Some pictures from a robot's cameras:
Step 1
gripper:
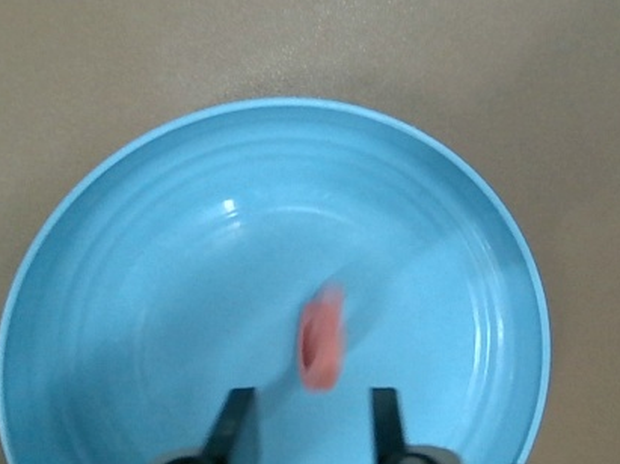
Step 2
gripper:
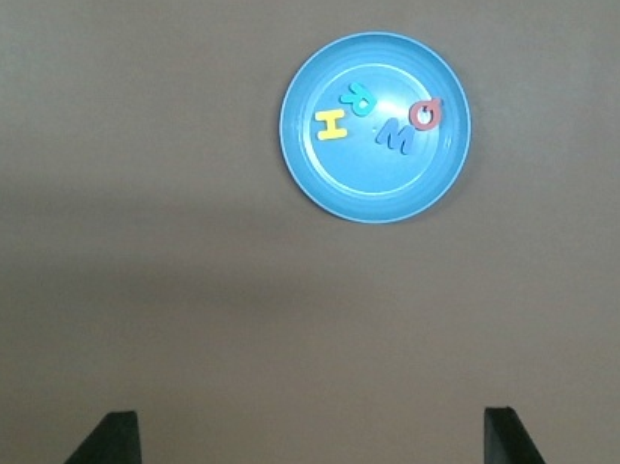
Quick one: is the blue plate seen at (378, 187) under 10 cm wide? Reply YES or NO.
NO
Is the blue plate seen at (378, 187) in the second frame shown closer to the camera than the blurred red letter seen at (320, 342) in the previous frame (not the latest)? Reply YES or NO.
NO
